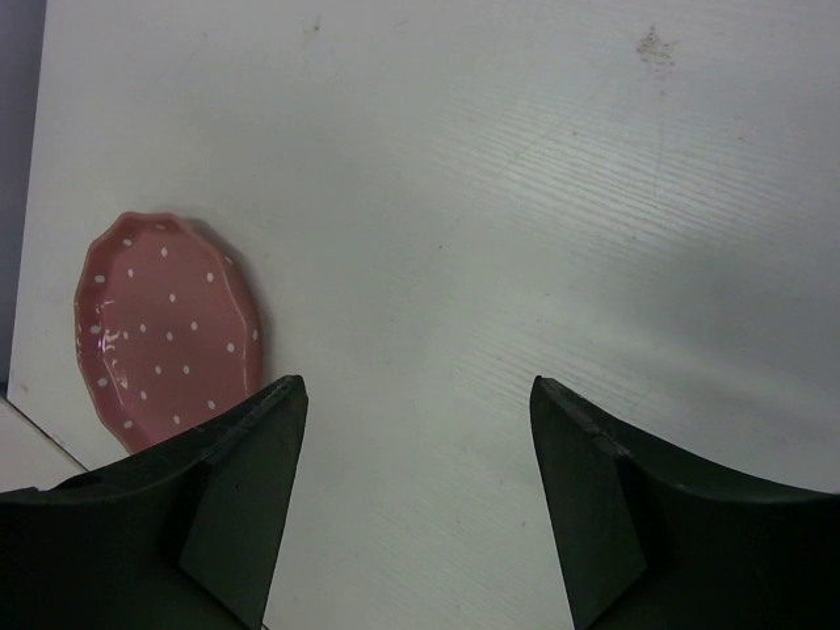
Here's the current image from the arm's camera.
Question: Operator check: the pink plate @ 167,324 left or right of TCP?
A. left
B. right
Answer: A.

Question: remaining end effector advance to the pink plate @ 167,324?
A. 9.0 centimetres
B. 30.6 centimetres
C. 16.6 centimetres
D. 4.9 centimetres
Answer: C.

